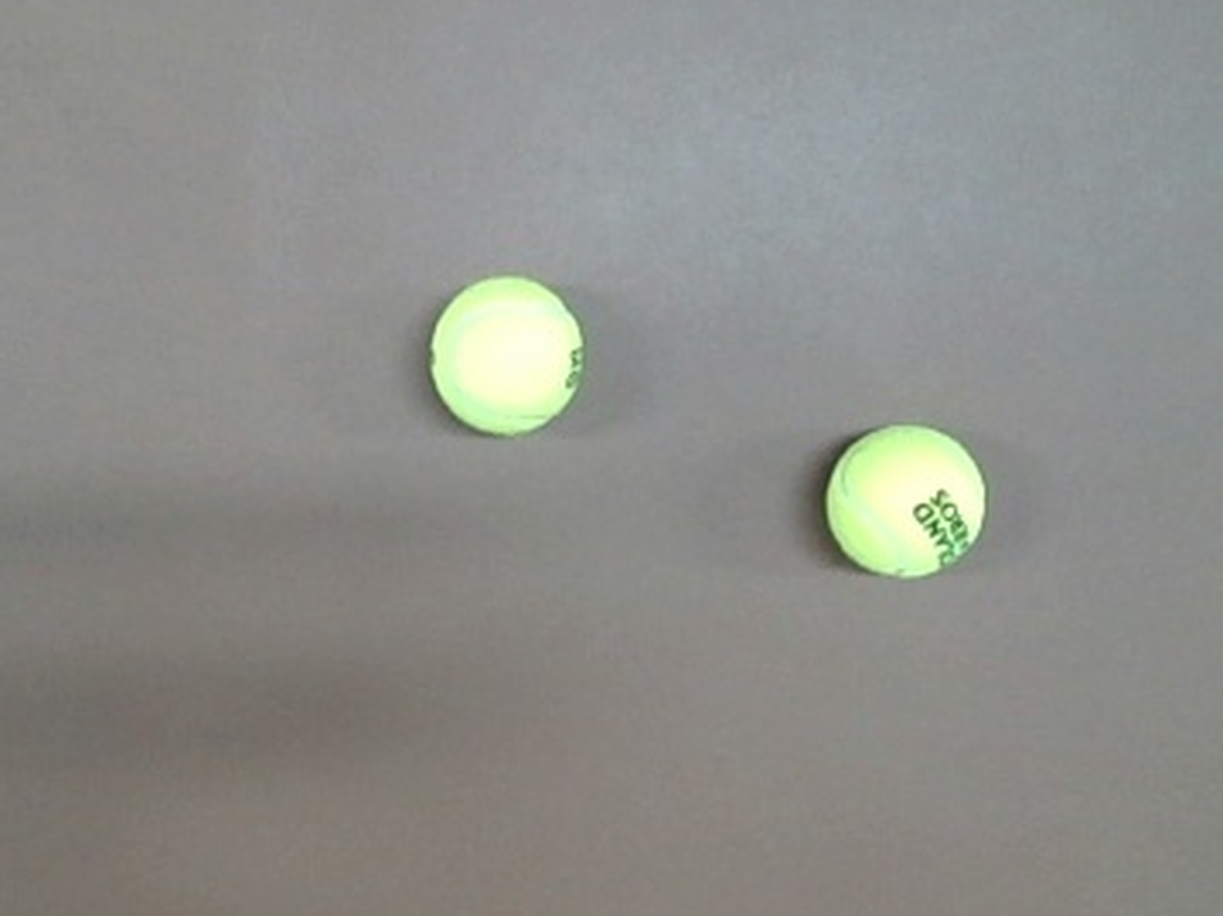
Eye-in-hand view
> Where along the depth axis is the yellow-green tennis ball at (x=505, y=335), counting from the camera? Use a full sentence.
The distance from the camera to the yellow-green tennis ball at (x=505, y=335) is 22.2 inches.
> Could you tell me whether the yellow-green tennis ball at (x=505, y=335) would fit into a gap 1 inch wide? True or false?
false
